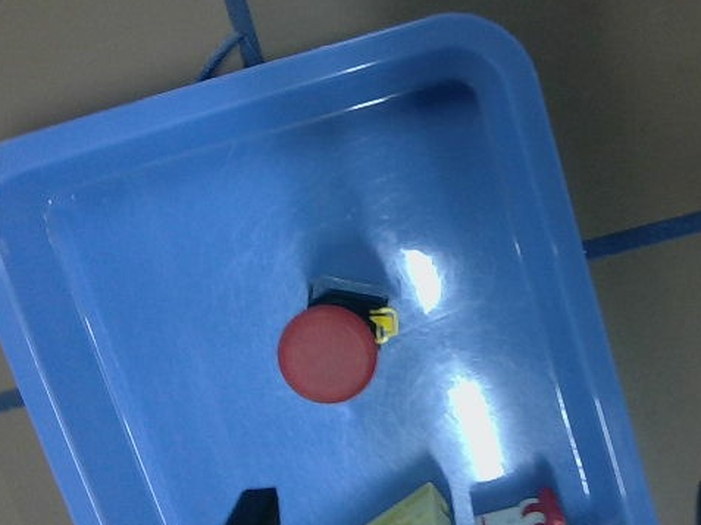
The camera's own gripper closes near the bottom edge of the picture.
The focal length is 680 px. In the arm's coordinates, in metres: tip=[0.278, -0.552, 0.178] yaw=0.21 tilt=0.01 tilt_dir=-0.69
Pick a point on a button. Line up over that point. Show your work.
Button: at (335, 346)
Where the gripper would land: (456, 333)
Offset right in the picture: about -0.047 m
Offset up in the picture: about 0.014 m
Picture right, in the arm's axes = (cos(yaw), sin(yaw)) = (cos(0.21), sin(0.21)) = (0.978, 0.208)
Picture up, in the arm's axes = (-sin(yaw), cos(yaw)) = (-0.208, 0.978)
Move = offset right * picture right + offset up * picture up = -0.047 * (0.978, 0.208) + 0.014 * (-0.208, 0.978) = (-0.049, 0.004) m
Target = tip + move = (0.278, -0.552) + (-0.049, 0.004) = (0.229, -0.548) m
Distance to move = sqrt((-0.049)^2 + 0.004^2) = 0.049 m
Lined up to begin with (within 0.02 m)? 0.049 >= 0.02, so no
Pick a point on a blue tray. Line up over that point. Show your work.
Blue tray: at (178, 238)
Where the gripper would land: (456, 333)
Offset right in the picture: about -0.130 m
Offset up in the picture: about 0.049 m
Picture right, in the arm's axes = (cos(yaw), sin(yaw)) = (cos(0.21), sin(0.21)) = (0.978, 0.208)
Picture up, in the arm's axes = (-sin(yaw), cos(yaw)) = (-0.208, 0.978)
Move = offset right * picture right + offset up * picture up = -0.130 * (0.978, 0.208) + 0.049 * (-0.208, 0.978) = (-0.137, 0.021) m
Target = tip + move = (0.278, -0.552) + (-0.137, 0.021) = (0.141, -0.531) m
Distance to move = sqrt((-0.137)^2 + 0.021^2) = 0.139 m
Lined up to begin with (within 0.02 m)? 0.139 >= 0.02, so no
